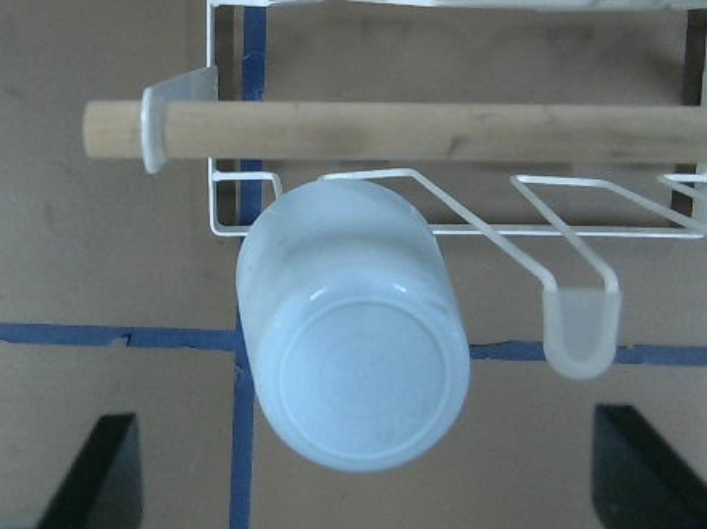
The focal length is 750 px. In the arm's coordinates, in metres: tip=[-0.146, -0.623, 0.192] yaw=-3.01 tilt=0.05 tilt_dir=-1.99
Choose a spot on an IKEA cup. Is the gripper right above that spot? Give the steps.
IKEA cup: at (350, 359)
Spot straight below the gripper: (349, 373)
Error right in the picture ≈ 0.000 m
Error up in the picture ≈ 0.003 m
Picture right, in the arm's axes = (cos(yaw), sin(yaw)) = (cos(-3.01), sin(-3.01)) = (-0.991, -0.131)
Picture up, in the arm's axes = (-sin(yaw), cos(yaw)) = (0.131, -0.991)
Move = error right · picture right + error up · picture up = 0.000 · (-0.991, -0.131) + 0.003 · (0.131, -0.991) = (0.000, -0.003) m
New position = tip + move = (-0.146, -0.623) + (0.000, -0.003) = (-0.146, -0.626) m
Distance to move = √(0.000² + (-0.003)²) = 0.003 m
Lined up (within 0.02 m)? 0.003 < 0.02, so yes
